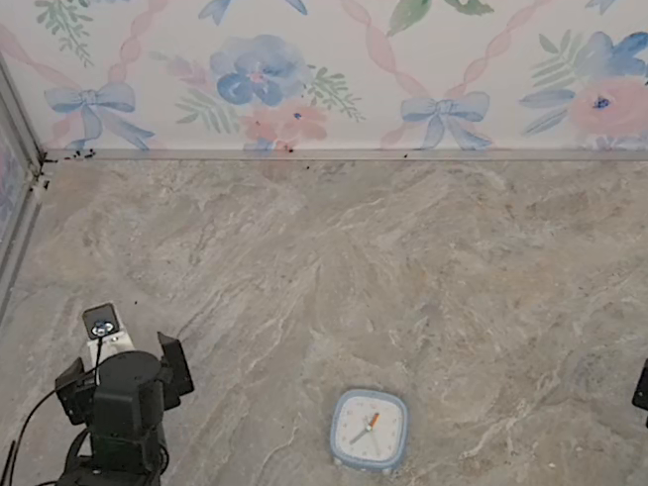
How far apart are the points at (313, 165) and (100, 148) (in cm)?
36.8
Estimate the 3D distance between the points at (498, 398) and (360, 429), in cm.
19.5
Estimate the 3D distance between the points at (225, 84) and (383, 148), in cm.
28.9
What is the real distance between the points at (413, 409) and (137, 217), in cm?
52.4
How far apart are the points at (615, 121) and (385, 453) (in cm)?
69.1
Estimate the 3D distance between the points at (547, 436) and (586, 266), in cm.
28.6
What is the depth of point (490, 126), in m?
1.24
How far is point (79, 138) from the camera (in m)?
1.25
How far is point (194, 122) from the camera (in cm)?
122.7
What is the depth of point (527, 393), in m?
0.97
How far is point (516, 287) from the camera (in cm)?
107.7
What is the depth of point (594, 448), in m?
0.92
